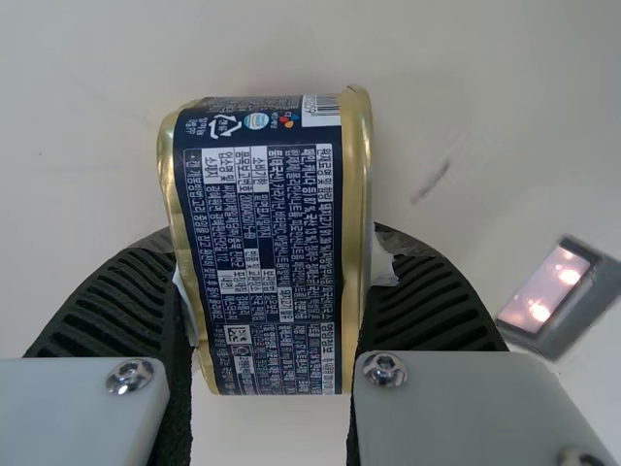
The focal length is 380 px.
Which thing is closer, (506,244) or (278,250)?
(278,250)

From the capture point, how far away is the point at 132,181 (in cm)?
14.8

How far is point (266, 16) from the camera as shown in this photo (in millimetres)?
128

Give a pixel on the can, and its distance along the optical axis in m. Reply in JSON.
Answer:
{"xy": [251, 205], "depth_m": 0.083}

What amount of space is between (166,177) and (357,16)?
0.303 feet

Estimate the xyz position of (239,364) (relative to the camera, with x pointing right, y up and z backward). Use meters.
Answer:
(-0.019, -0.036, -0.103)

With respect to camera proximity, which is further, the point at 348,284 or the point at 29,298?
the point at 29,298

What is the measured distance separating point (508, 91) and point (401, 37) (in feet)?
0.16

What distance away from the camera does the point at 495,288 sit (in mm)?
184

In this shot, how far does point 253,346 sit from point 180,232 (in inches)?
1.41

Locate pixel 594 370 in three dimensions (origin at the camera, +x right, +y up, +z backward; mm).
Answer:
(160, -78, -213)

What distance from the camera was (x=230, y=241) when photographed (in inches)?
3.42

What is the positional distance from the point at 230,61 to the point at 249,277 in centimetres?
8.3

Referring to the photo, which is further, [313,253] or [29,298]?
[29,298]

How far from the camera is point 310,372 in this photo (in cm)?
10.4

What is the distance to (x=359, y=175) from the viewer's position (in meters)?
0.08

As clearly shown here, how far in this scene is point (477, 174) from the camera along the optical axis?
0.519ft

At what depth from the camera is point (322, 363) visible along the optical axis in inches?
4.05
